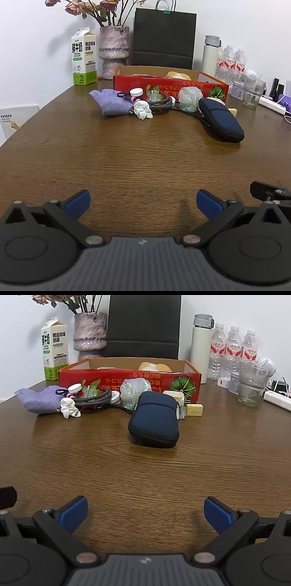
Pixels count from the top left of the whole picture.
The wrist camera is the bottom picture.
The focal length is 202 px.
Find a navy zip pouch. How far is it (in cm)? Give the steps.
Location: (154, 419)
Endpoints: (132, 415), (178, 423)
Apparent size = √((178 − 132)² + (423 − 415)²) = 47 px
True size ≈ 6.8 cm
Distance from the camera = focal length × true size ÷ apparent size = 202 × 6.8 ÷ 47 = 29.2 cm
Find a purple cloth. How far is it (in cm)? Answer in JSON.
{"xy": [40, 400], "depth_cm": 33.6}
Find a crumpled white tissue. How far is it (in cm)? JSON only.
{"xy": [70, 408], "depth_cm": 34.4}
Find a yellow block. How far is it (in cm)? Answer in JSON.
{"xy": [193, 409], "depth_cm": 37.0}
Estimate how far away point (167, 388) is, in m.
0.420
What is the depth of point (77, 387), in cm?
38.3
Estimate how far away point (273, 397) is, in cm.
50.4
